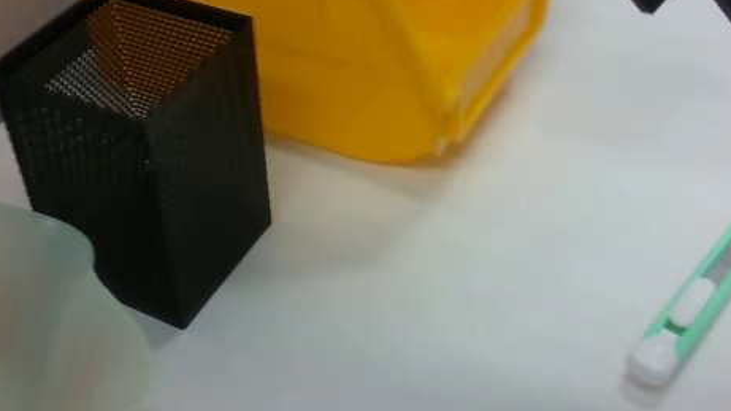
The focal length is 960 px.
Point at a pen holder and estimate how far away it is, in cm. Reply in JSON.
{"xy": [114, 143], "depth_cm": 33.2}
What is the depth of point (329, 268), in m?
0.408
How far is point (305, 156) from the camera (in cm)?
46.6
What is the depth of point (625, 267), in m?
0.399
